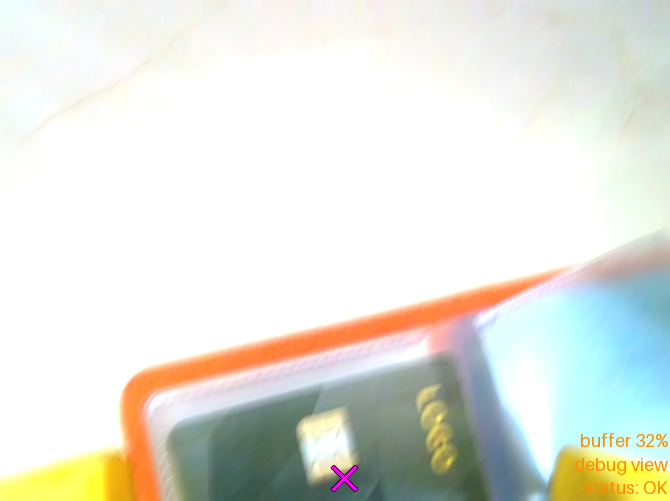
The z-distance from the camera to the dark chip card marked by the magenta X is nine centimetres.
